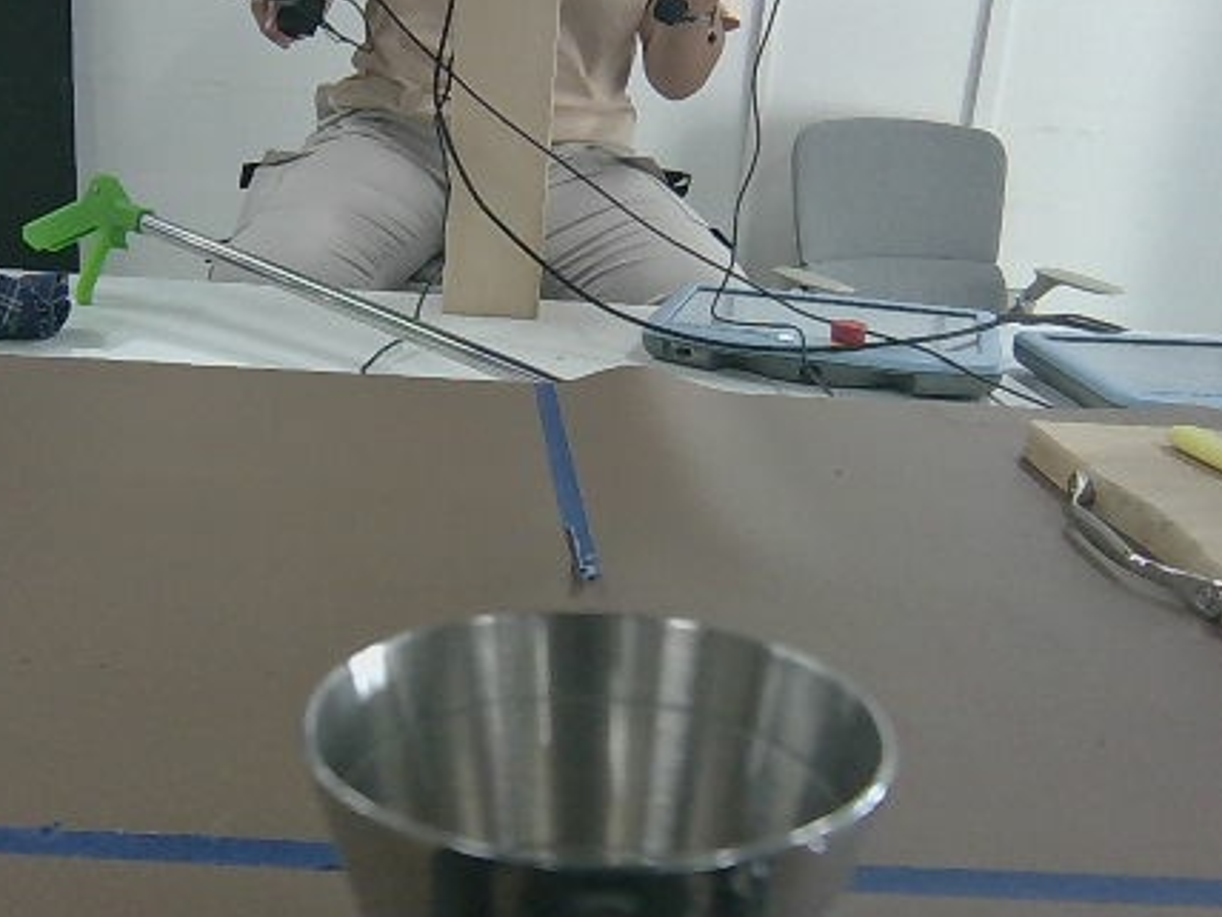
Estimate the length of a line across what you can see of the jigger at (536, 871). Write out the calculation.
Actual span ~ 7.1 cm
Edges: (349, 871), (849, 871)
Apparent span = 849 - 349 = 500 px
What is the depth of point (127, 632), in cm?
39.7
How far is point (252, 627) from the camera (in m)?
0.405
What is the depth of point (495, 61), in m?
1.213
